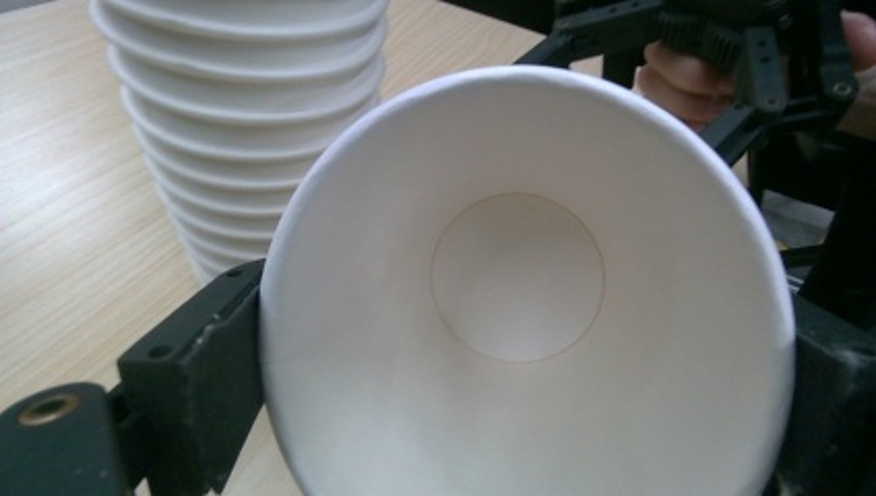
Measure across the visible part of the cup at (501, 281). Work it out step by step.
Real size ≈ 7.3 cm
Edges: (261, 281), (784, 281)
Size in pixels = 784 − 261 = 523 px
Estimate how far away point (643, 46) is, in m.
0.21
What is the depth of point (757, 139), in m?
0.17
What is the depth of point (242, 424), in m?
0.07
